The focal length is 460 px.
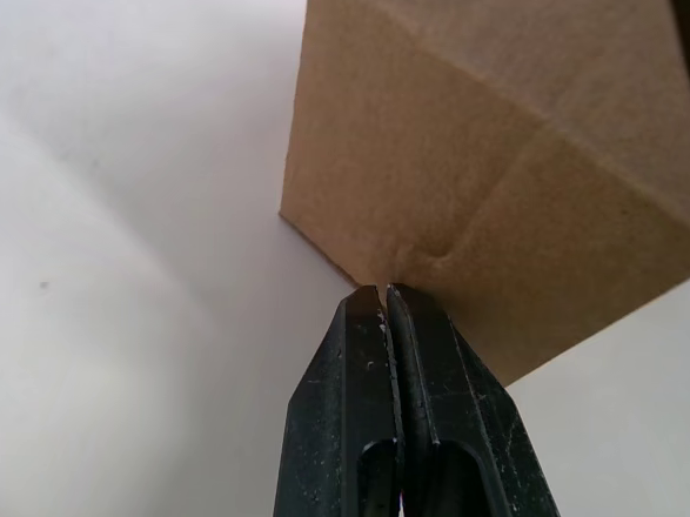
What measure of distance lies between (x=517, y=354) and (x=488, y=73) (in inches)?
2.05

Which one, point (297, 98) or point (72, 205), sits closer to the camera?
point (297, 98)

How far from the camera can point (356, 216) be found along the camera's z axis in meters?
0.094

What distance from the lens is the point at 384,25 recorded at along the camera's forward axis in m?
0.063

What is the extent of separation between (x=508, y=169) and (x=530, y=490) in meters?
0.040

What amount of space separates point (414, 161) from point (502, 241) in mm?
18

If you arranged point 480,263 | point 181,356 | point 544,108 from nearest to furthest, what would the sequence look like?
point 544,108, point 480,263, point 181,356

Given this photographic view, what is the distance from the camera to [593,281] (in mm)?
65

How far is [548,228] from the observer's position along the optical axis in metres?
0.064

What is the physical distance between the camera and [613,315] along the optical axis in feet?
0.220

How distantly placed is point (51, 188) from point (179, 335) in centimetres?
5.7

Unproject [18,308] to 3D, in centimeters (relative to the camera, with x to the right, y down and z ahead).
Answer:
(-7.5, 1.1, 10.5)

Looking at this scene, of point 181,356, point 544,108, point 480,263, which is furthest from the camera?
point 181,356

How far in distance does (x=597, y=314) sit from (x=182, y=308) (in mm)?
88

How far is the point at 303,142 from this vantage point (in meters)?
0.092

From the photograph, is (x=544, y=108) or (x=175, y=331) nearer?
(x=544, y=108)

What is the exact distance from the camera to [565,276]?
68mm

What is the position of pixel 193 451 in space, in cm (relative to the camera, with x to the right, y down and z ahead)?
(-3.2, 4.1, 9.6)

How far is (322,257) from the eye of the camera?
0.415ft

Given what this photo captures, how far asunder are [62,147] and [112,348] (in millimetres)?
65

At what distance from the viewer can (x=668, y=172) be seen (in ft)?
0.178

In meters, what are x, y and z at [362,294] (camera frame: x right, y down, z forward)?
(0.003, 0.006, 0.084)
